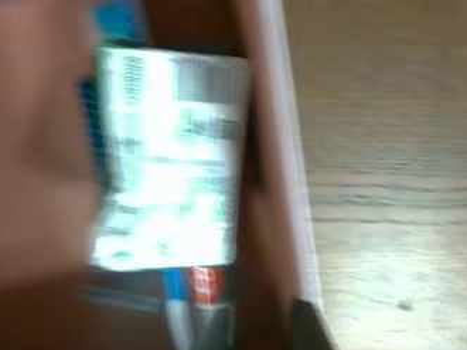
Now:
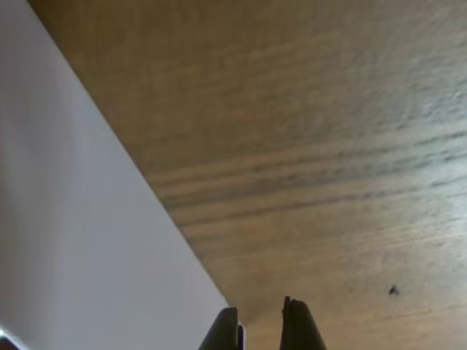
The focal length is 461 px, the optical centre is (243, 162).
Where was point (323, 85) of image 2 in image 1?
[406, 132]
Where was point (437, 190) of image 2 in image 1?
[456, 226]
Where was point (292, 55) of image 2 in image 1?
[394, 106]
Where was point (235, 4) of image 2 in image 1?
[371, 63]
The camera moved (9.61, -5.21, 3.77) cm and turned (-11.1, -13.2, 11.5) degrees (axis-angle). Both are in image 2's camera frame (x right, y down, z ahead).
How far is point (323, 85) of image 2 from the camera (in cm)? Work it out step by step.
Same point in image 1: (406, 132)
Lens distortion: small
Corrected for the turn = (406, 132) rotated by (11.1, 13.2, -11.5) degrees = (527, -19)
Parallax in x = 527 − 323 = 204 px
Pixels from centre = 527 − 243 = 284 px
Depth = (focal length × move right − pixels from centre × move ahead) ÷ parallax = (461 × 9.61 − 284 × 3.77) ÷ 204 = (4430.21 − 1070.68) ÷ 204 = 3359.53 ÷ 204 = 16.5 cm
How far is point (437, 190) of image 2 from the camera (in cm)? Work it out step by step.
Same point in image 1: (456, 226)
Lens distortion: small
Corrected for the turn = (456, 226) rotated by (11.1, 13.2, -11.5) degrees = (604, 77)
Parallax in x = 604 − 437 = 167 px
Pixels from centre = 604 − 243 = 361 px
Depth = (focal length × move right − pixels from centre × move ahead) ÷ parallax = (461 × 9.61 − 361 × 3.77) ÷ 167 = (4430.21 − 1360.97) ÷ 167 = 3069.24 ÷ 167 = 18.4 cm
